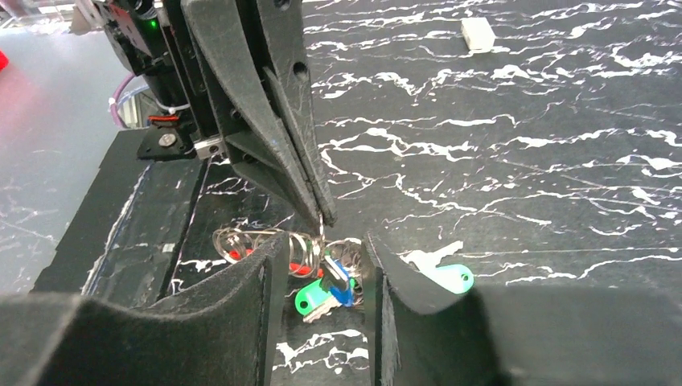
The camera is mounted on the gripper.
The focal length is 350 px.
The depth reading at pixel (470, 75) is 43.4 cm.
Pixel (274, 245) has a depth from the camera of 12.2 cm.
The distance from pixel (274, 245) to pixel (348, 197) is 21.6 cm.
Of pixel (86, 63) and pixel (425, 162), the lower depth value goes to pixel (425, 162).
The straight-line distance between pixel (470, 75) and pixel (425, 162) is 16.2 cm.
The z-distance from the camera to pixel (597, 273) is 26.6 cm.
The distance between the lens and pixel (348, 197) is 33.5 cm.
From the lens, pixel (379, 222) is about 31.4 cm away.
